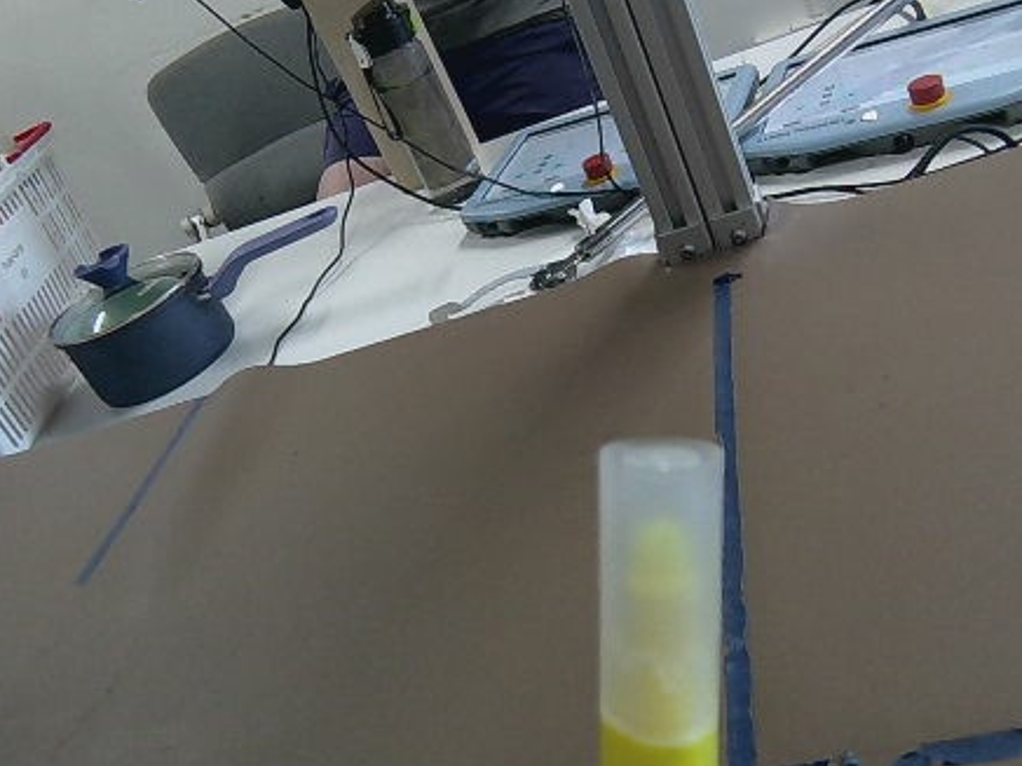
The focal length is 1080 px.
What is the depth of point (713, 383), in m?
0.559
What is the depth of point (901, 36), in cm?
106.5
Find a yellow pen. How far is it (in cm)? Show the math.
Position in the image: (659, 486)
Opposite edges: (601, 679), (718, 679)
Span in the image = 718 - 601 = 117 px
Real span ≈ 1.5 cm
Distance = focal length * real span / span in the image = 1080 * 1.5 / 117 = 13.8 cm
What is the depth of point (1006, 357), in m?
0.488
